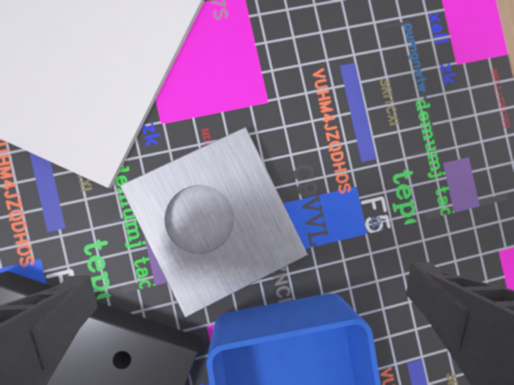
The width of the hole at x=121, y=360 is 8 mm.
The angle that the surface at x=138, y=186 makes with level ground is 0°.
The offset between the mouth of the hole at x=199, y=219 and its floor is 4 mm.
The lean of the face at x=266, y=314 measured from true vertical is 0°.
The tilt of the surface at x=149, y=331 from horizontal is 90°.
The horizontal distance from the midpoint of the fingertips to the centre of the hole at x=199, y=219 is 31 mm.
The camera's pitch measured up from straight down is 4°.
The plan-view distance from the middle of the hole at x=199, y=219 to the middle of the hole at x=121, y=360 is 71 mm.
